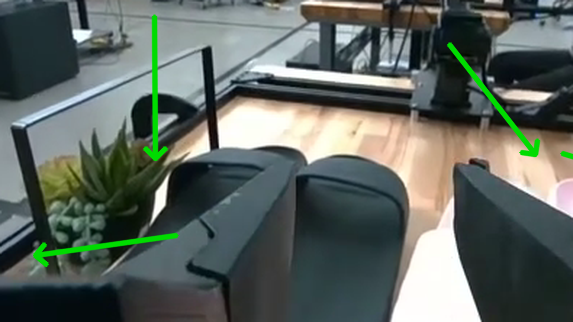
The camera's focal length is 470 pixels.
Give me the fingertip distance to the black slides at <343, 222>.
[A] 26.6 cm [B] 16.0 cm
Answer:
[A]
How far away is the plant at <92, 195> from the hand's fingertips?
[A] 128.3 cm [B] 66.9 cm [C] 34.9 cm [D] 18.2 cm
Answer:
[C]
